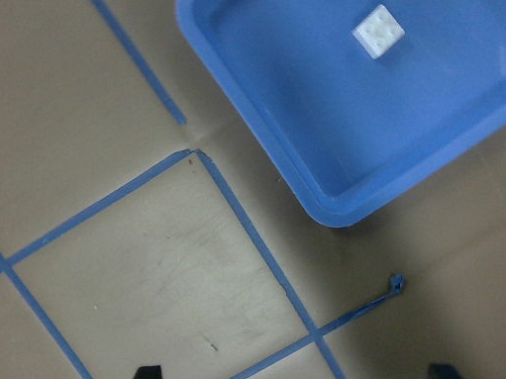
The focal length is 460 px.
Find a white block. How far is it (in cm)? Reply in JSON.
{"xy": [379, 32], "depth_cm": 43.4}
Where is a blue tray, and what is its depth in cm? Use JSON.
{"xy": [354, 127], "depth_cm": 45.9}
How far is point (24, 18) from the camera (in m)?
0.455
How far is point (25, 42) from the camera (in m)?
0.460
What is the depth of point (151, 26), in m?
0.456
